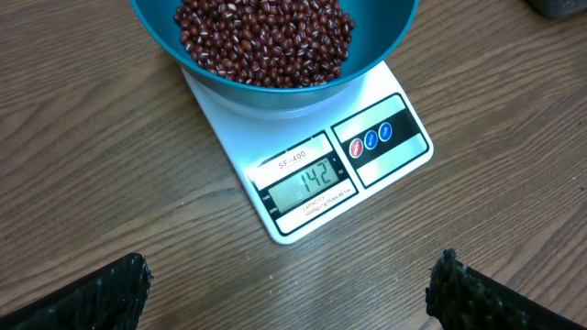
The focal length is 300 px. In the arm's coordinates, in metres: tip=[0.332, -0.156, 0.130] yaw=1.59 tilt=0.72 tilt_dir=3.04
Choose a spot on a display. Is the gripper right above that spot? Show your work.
Display: pixel (316, 177)
Going straight down, the gripper lands at: (274, 256)
Error right in the picture ≈ 0.029 m
Error up in the picture ≈ 0.058 m
Picture right, in the arm's axes = (cos(yaw), sin(yaw)) = (cos(1.59), sin(1.59)) = (-0.019, 1.000)
Picture up, in the arm's axes = (-sin(yaw), cos(yaw)) = (-1.000, -0.019)
Move = error right × picture right + error up × picture up = 0.029 × (-0.019, 1.000) + 0.058 × (-1.000, -0.019) = (-0.059, 0.028) m
Target = tip + move = (0.332, -0.156) + (-0.059, 0.028) = (0.273, -0.128) m
Length of the move = √((-0.059)² + 0.028²) = 0.065 m
Lined up (within 0.02 m)? 0.065 ≥ 0.02, so no
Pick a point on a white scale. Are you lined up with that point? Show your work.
White scale: pixel (321, 154)
Going straight down, the gripper lands at: (274, 256)
Error right in the picture ≈ 0.032 m
Error up in the picture ≈ 0.076 m
Picture right, in the arm's axes = (cos(yaw), sin(yaw)) = (cos(1.59), sin(1.59)) = (-0.019, 1.000)
Picture up, in the arm's axes = (-sin(yaw), cos(yaw)) = (-1.000, -0.019)
Move = error right × picture right + error up × picture up = 0.032 × (-0.019, 1.000) + 0.076 × (-1.000, -0.019) = (-0.077, 0.031) m
Target = tip + move = (0.332, -0.156) + (-0.077, 0.031) = (0.255, -0.125) m
Length of the move = √((-0.077)² + 0.031²) = 0.083 m
Lined up (within 0.02 m)? 0.083 ≥ 0.02, so no
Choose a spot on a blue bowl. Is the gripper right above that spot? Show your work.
Blue bowl: pixel (382, 16)
Going straight down, the gripper lands at: (274, 256)
Error right in the picture ≈ 0.066 m
Error up in the picture ≈ 0.161 m
Picture right, in the arm's axes = (cos(yaw), sin(yaw)) = (cos(1.59), sin(1.59)) = (-0.019, 1.000)
Picture up, in the arm's axes = (-sin(yaw), cos(yaw)) = (-1.000, -0.019)
Move = error right × picture right + error up × picture up = 0.066 × (-0.019, 1.000) + 0.161 × (-1.000, -0.019) = (-0.162, 0.063) m
Target = tip + move = (0.332, -0.156) + (-0.162, 0.063) = (0.170, -0.093) m
Length of the move = √((-0.162)² + 0.063²) = 0.174 m
Lined up (within 0.02 m)? 0.174 ≥ 0.02, so no
